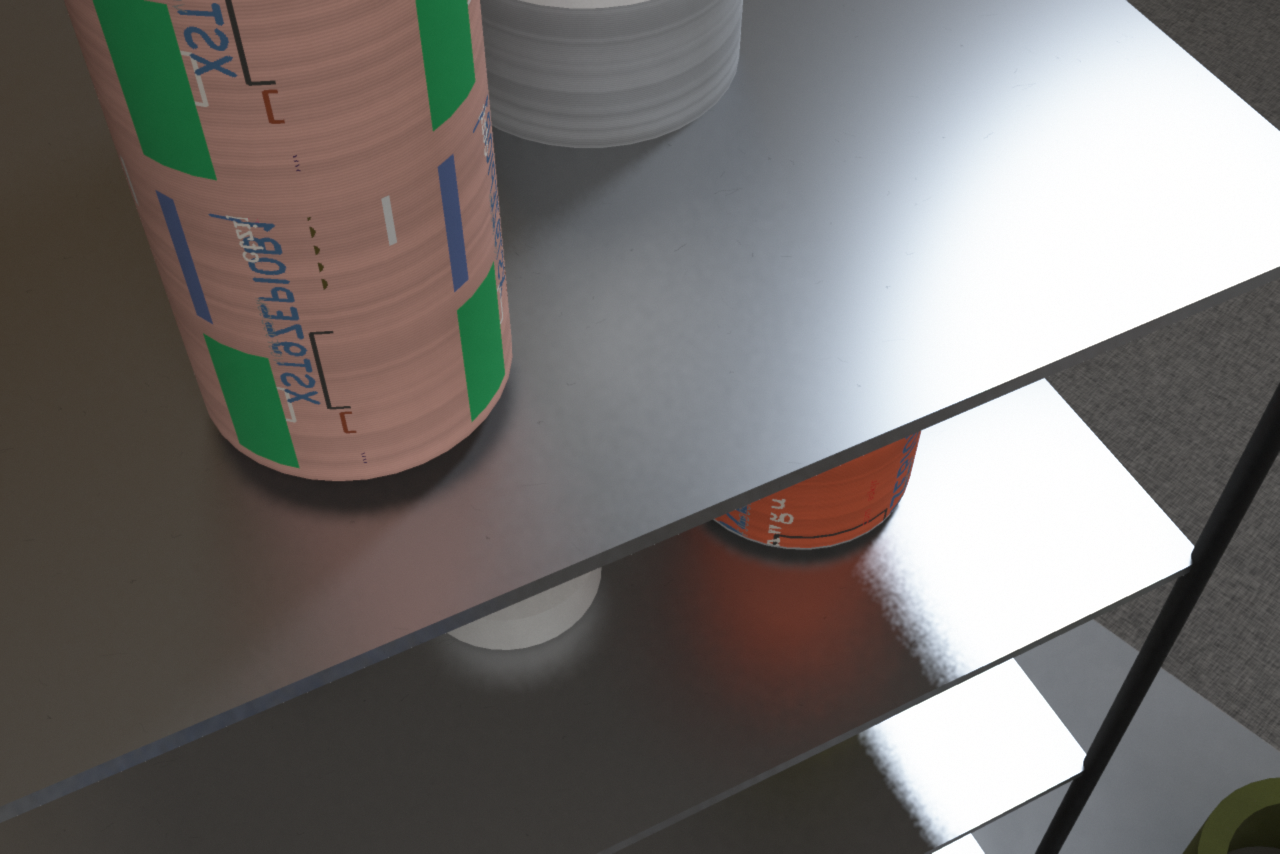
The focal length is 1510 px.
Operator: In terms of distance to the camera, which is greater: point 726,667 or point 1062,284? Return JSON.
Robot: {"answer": "point 726,667"}
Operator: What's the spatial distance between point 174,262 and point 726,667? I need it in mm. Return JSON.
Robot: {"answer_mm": 227}
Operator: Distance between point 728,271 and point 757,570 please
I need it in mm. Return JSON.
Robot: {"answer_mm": 141}
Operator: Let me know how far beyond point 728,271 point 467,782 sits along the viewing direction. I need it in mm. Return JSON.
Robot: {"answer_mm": 74}
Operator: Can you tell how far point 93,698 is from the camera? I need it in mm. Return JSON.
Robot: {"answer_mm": 270}
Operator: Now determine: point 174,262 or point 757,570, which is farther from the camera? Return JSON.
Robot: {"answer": "point 757,570"}
